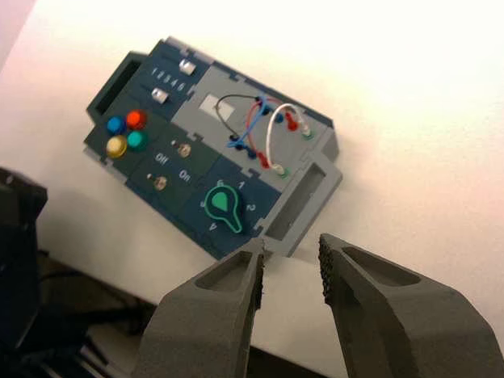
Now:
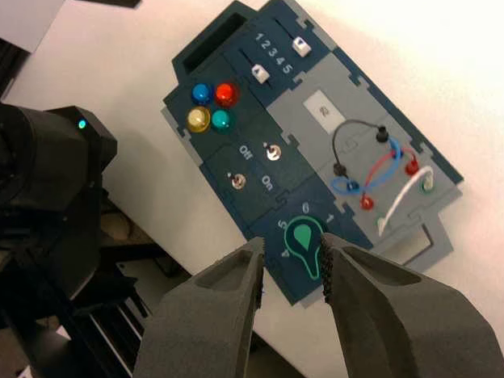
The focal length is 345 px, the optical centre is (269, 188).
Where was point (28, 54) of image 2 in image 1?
out of view
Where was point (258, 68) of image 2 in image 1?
[156, 91]
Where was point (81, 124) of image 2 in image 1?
[9, 180]
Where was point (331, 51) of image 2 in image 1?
[211, 64]
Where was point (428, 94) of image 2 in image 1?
[301, 83]
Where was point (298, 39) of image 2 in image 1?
[183, 61]
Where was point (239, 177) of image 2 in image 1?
[160, 179]
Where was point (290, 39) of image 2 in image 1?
[178, 65]
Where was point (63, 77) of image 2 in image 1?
out of view
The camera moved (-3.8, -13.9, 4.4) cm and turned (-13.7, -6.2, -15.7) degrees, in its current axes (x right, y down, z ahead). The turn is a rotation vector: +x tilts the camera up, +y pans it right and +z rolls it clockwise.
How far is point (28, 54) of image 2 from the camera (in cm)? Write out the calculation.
Same point in image 1: out of view, so can't triangulate
Depth ≈ 68.6 cm
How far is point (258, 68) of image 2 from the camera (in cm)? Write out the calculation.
Same point in image 1: (156, 91)
Lens distortion: small
With the camera's turn undone = (156, 91) rotated by (13.7, 6.2, 15.7) degrees = (230, -27)
Shift in y = -27 − 68 = -95 px
Pixels from centre = -27 − 188 = -215 px
Depth = (focal length × move down − pixels from centre × move ahead) / shift = (345 × (-13.9) − (-215) × 4.4) / (-95) = (-4795.5 − (-946)) / (-95) = -3849.5 / (-95) = 40.5 cm
